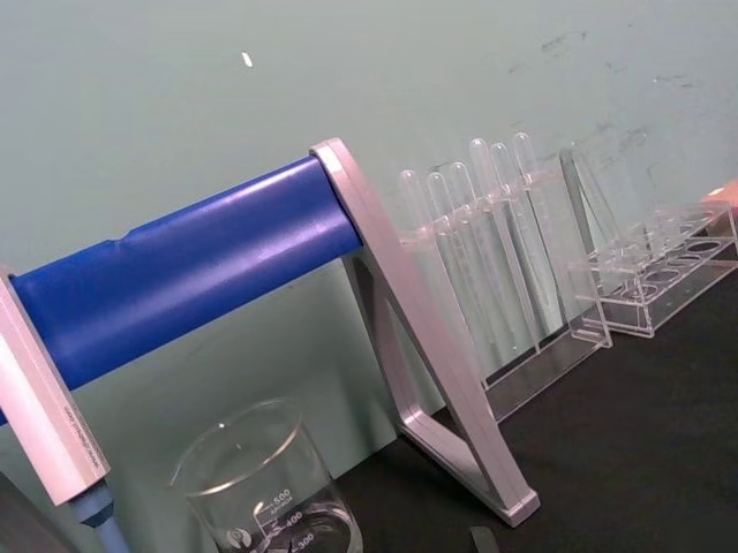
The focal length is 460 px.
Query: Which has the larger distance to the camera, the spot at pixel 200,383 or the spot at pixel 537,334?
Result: the spot at pixel 537,334
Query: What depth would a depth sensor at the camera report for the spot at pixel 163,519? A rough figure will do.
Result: 16 inches
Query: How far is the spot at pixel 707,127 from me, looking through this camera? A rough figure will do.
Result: 26 inches
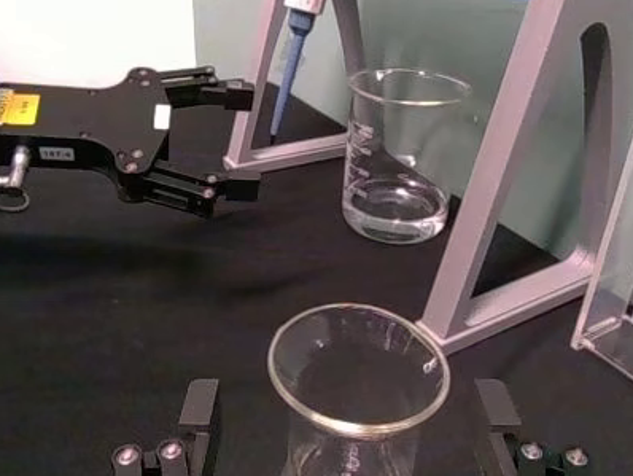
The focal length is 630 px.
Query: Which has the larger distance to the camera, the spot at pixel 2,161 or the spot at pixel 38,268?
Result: the spot at pixel 38,268
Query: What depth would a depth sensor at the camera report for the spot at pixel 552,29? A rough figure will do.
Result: 12 inches
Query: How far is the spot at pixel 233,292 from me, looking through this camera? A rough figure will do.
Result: 17 inches
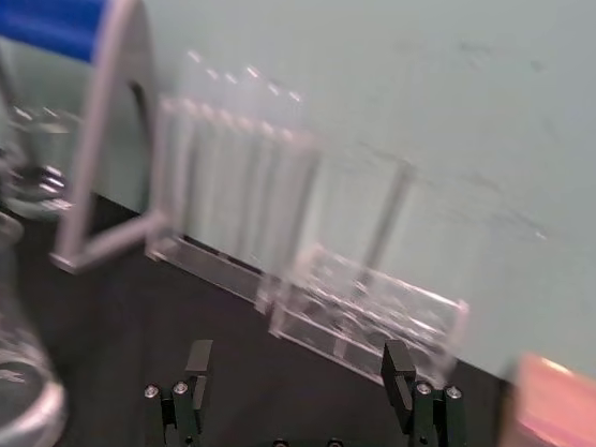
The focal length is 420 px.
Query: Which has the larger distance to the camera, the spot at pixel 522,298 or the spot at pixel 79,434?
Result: the spot at pixel 522,298
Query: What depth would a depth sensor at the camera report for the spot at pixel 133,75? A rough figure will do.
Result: 16 inches
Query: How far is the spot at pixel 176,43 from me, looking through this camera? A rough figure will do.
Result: 19 inches
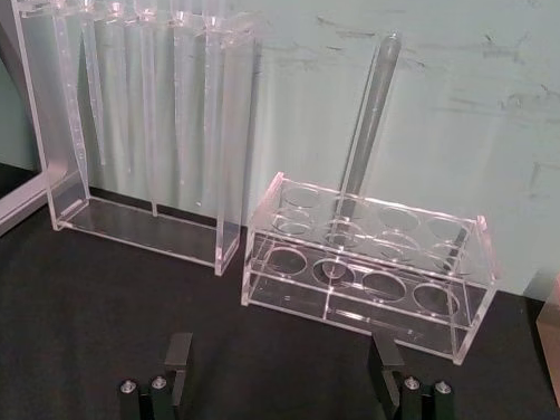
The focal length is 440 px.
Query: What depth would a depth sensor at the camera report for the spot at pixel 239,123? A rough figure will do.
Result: 13 inches
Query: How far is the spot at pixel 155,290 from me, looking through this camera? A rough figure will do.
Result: 13 inches
